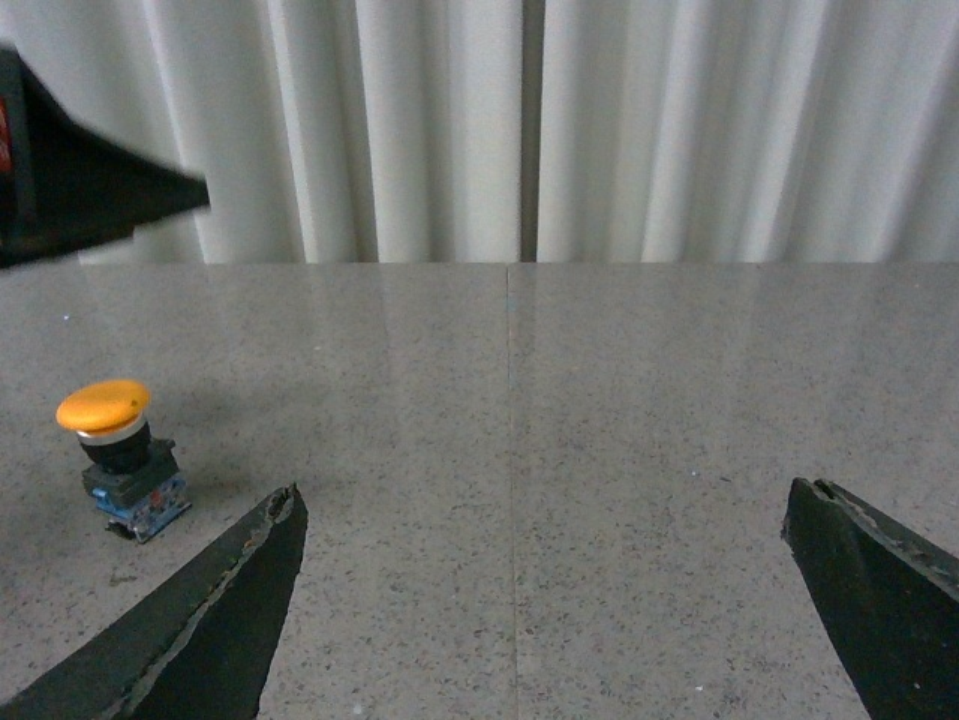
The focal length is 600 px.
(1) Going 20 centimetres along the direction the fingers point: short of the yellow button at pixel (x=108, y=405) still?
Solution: no
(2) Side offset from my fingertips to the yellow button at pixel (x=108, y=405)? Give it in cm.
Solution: left by 17.9 centimetres
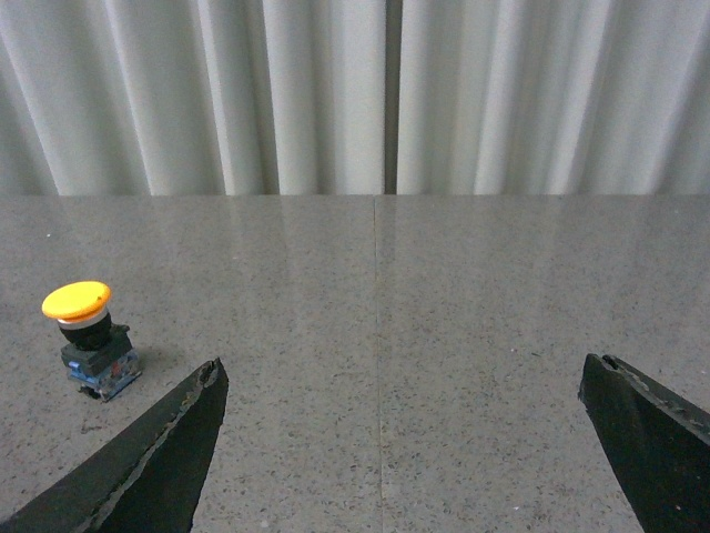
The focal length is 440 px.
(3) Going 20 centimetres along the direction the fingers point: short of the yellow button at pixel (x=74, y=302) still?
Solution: no
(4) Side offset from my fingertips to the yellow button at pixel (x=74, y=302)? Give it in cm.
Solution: left by 18.2 centimetres
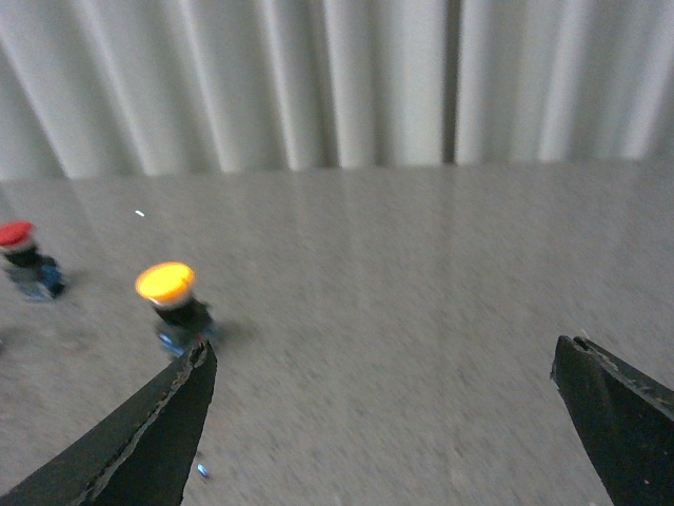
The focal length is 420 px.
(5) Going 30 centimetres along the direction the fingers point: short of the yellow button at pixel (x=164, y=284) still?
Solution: no
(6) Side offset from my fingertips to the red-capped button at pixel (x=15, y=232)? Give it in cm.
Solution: left by 30.2 centimetres
